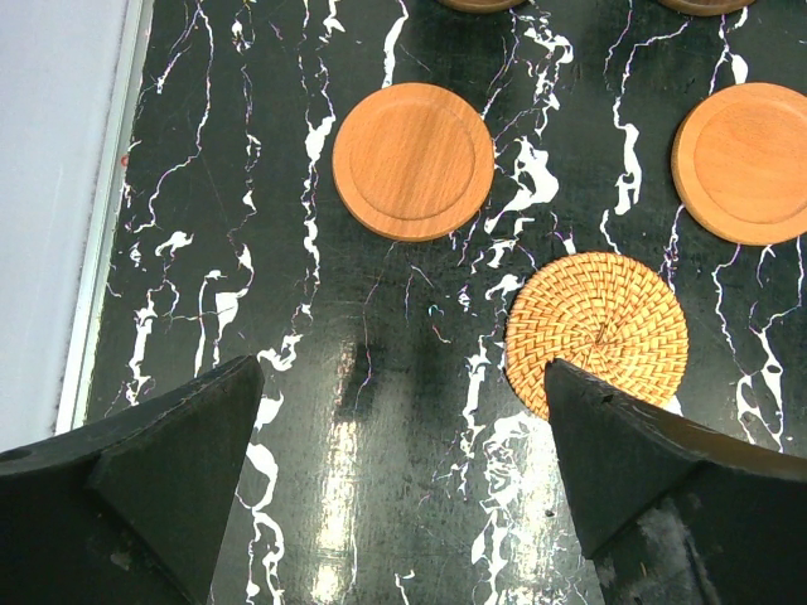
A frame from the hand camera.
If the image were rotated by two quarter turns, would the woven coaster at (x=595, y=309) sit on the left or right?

left

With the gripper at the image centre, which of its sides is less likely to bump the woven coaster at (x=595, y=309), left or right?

left

